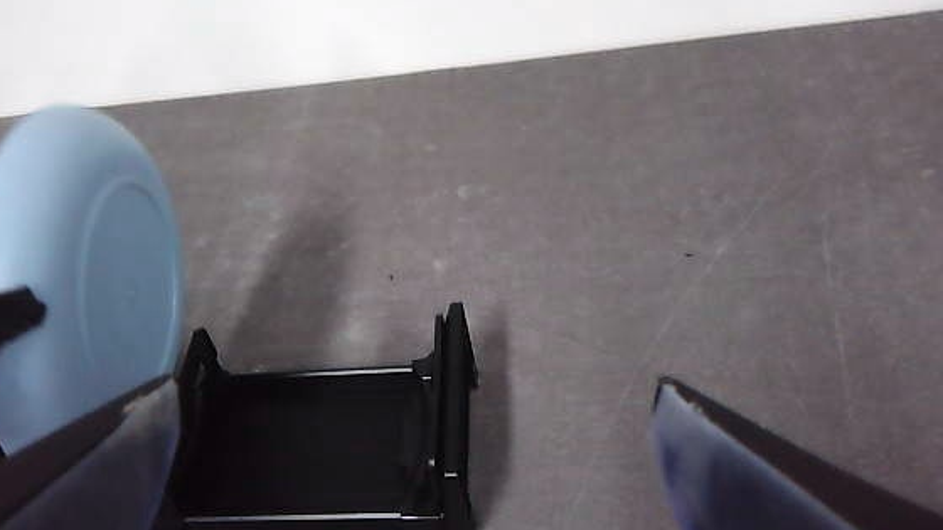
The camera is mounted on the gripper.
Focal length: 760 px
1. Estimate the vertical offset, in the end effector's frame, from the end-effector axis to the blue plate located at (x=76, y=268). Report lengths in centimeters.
down 5.9
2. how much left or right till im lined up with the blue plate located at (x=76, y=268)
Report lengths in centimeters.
left 15.2
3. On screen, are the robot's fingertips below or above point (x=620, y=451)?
above
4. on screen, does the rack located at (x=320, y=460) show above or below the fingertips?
below
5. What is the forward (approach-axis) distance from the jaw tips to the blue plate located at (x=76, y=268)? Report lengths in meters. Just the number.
0.199
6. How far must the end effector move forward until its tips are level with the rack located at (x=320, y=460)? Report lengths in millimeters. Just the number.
291
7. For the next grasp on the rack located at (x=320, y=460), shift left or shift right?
left
